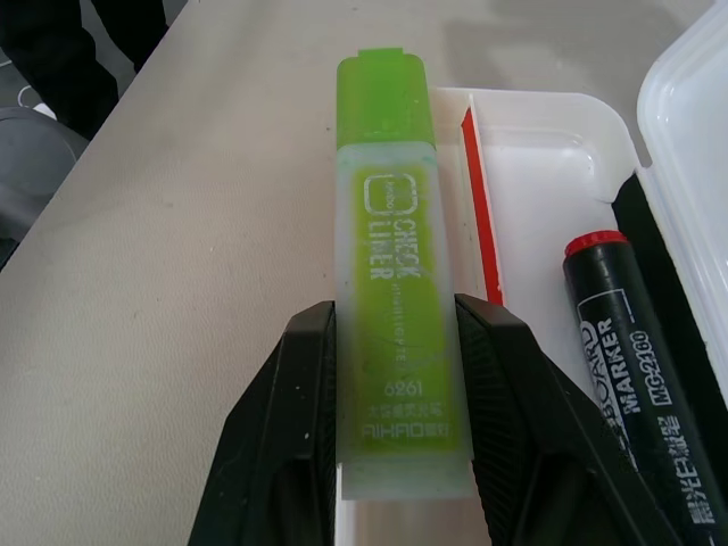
the green highlighter measured width (cm): 2.3
straight-line distance the green highlighter to the red marker (cm): 6.2
